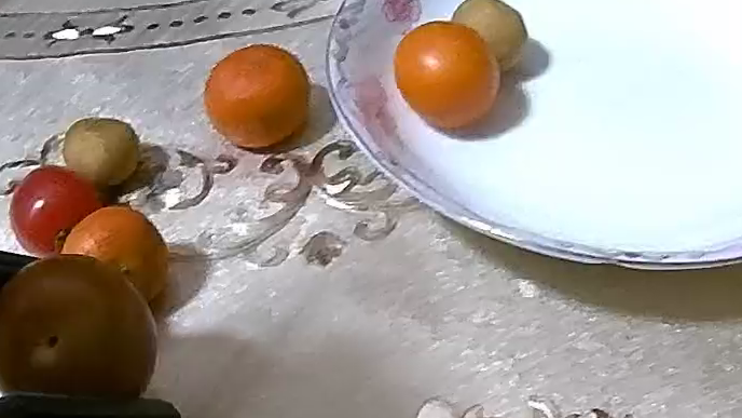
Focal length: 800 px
What does the brighter orange fruit at pixel (x=259, y=88) measure across? Use millimetres. 34 millimeters
What is the distance between the camera and the red cherry tomato at pixel (x=50, y=200)? Use millimetres. 224 millimeters
please estimate depth for the brighter orange fruit at pixel (x=259, y=88)
Use millimetres. 245 millimeters
